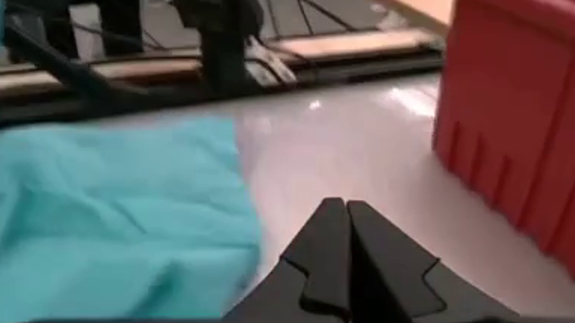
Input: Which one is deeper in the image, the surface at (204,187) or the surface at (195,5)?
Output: The surface at (195,5).
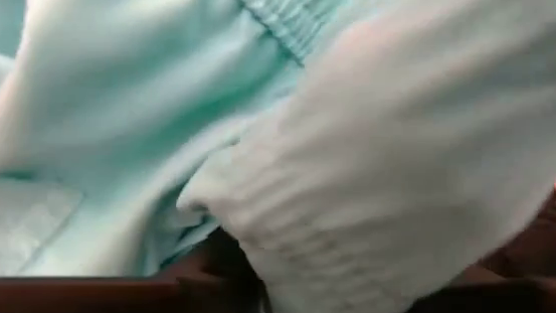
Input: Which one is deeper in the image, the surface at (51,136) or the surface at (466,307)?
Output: The surface at (51,136).
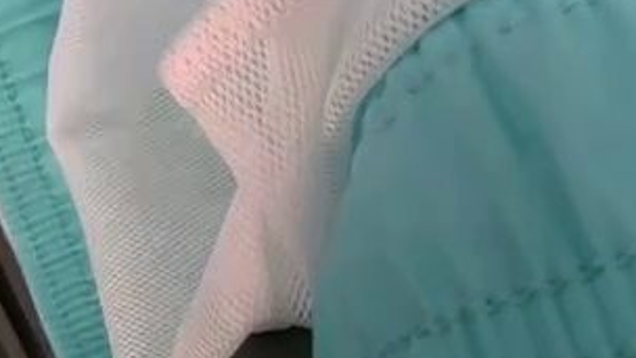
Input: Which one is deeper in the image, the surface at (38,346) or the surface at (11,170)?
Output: The surface at (38,346).
